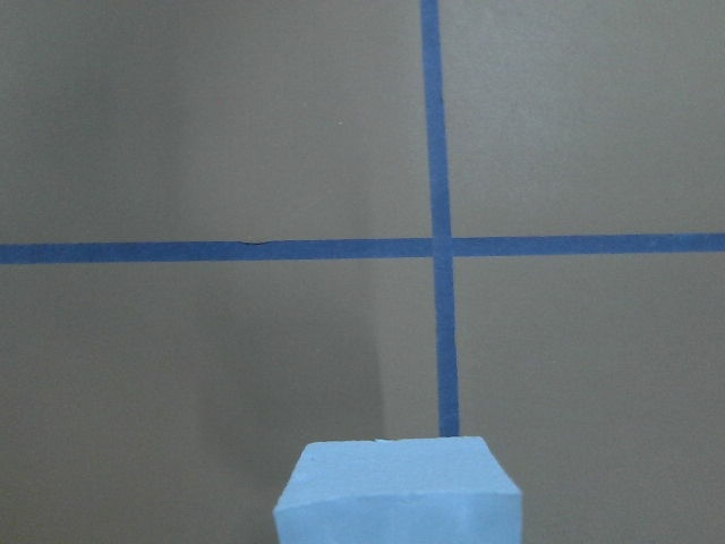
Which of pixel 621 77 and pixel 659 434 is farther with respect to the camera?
pixel 621 77

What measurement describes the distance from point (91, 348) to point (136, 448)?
53 millimetres

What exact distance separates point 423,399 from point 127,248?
0.165 metres

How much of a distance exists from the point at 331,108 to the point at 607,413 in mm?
207

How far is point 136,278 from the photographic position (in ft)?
0.860

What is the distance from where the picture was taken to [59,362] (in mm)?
256

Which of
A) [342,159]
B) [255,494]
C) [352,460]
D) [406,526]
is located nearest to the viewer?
[406,526]

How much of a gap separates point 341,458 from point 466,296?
0.426 feet

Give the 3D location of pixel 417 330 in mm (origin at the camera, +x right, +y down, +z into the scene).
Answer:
(27, 28, 259)

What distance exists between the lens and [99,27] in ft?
0.929

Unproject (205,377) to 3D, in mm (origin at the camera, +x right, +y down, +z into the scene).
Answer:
(-76, 50, 255)

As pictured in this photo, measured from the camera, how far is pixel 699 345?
0.260 metres

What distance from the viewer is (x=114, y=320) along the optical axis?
25.9 cm

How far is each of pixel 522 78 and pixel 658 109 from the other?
0.243 ft

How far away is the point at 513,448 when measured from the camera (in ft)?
0.825

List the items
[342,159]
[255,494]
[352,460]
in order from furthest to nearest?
[342,159] → [255,494] → [352,460]

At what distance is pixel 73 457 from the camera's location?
0.816ft

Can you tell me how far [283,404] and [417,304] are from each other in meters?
0.081

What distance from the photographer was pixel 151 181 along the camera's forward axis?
0.270 m

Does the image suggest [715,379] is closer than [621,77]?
Yes

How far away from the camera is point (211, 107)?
0.276 meters

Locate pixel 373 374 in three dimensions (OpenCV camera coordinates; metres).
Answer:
(0.005, 0.049, 0.256)

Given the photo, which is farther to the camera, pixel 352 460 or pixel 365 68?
pixel 365 68
